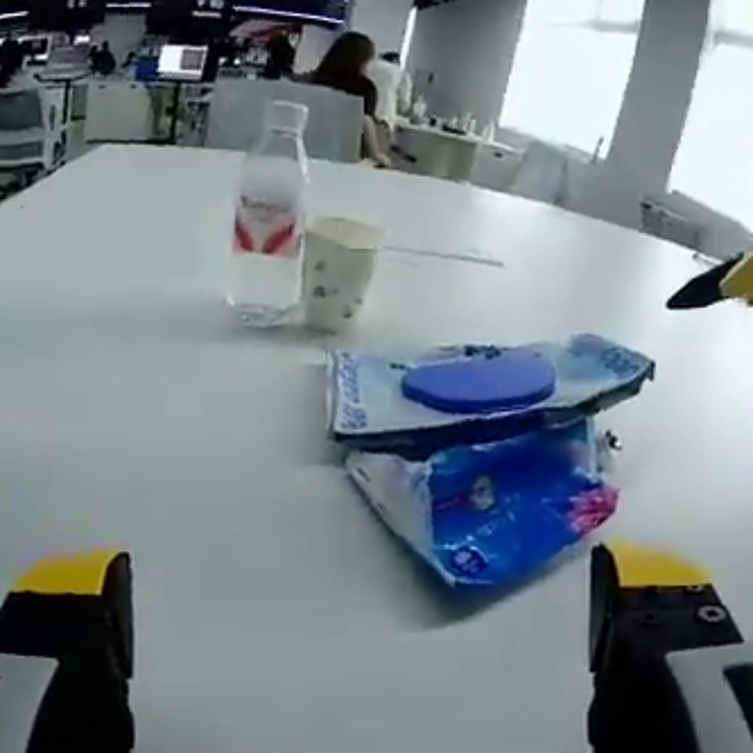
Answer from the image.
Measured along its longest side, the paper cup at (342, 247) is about 10 cm.
